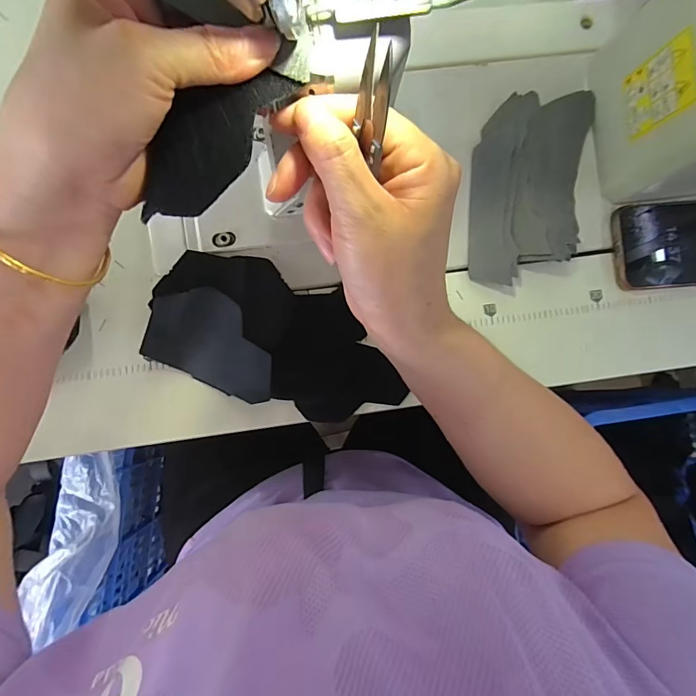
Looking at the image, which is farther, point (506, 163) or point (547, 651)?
point (506, 163)

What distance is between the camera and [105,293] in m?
0.35

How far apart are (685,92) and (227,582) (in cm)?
41.4

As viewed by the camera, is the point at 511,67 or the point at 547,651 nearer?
the point at 547,651

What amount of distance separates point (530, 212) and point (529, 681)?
32.3 centimetres

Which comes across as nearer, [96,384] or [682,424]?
[96,384]

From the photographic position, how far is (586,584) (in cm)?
22.6

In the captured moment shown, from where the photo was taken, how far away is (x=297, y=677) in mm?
160

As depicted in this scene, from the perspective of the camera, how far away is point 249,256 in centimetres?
35.4

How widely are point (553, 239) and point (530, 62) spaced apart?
0.543ft

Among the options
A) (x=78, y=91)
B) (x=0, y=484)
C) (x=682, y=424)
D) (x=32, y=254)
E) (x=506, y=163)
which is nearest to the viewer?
(x=78, y=91)

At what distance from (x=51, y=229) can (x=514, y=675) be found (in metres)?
0.26

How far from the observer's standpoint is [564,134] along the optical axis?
14.09 inches

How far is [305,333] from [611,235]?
29.1cm

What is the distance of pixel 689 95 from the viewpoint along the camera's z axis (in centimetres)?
27.7

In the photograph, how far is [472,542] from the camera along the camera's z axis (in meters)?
0.20

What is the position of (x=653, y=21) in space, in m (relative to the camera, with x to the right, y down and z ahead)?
(0.220, -0.235, 0.294)

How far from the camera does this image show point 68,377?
1.104 feet

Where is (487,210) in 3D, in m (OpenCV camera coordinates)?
(0.124, -0.122, 0.363)

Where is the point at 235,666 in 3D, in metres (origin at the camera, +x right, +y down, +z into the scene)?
(-0.044, 0.124, 0.159)

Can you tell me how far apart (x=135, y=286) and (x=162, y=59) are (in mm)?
236

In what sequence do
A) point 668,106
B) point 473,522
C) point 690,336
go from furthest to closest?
point 690,336 > point 668,106 > point 473,522

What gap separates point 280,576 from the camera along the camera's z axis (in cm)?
18.7
